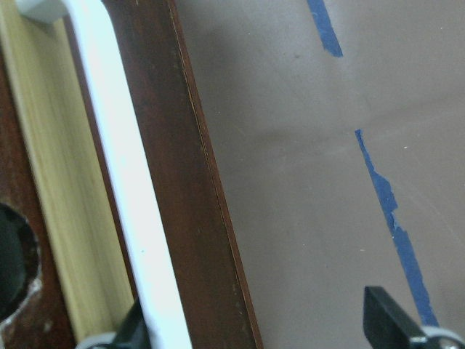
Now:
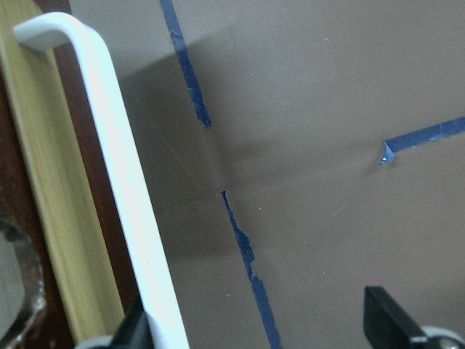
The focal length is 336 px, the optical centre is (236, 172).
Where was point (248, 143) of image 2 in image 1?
[390, 70]
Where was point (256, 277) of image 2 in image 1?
[399, 228]
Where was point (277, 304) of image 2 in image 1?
[426, 258]
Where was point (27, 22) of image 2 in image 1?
out of view
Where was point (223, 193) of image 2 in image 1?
[357, 132]
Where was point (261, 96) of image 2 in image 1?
[407, 12]
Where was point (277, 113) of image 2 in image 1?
[430, 30]
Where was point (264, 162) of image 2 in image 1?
[411, 91]
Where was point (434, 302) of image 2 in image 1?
out of view
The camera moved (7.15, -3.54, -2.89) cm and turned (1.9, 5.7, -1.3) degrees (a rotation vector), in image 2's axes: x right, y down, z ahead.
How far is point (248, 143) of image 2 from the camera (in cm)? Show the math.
Same point in image 1: (390, 70)
Lens distortion: small
Without the rotation = (390, 70) rotated by (-1.9, -5.7, 1.3) degrees = (352, 89)
Disparity in x = 352 - 248 = 104 px
Pixels from centre = 352 - 236 = 116 px
Depth = (focal length · move right - pixels from centre · move ahead) / disparity = (336 · 7.15 - 116 · (-2.89)) / 104 = (2402.4 - (-335.24)) / 104 = 2737.64 / 104 = 26.3 cm
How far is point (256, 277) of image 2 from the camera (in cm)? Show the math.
Same point in image 1: (399, 228)
Lens distortion: small
Without the rotation = (399, 228) rotated by (-1.9, -5.7, 1.3) degrees = (359, 240)
Disparity in x = 359 - 256 = 103 px
Pixels from centre = 359 - 236 = 123 px
Depth = (focal length · move right - pixels from centre · move ahead) / disparity = (336 · 7.15 - 123 · (-2.89)) / 103 = (2402.4 - (-355.47)) / 103 = 2757.87 / 103 = 26.8 cm
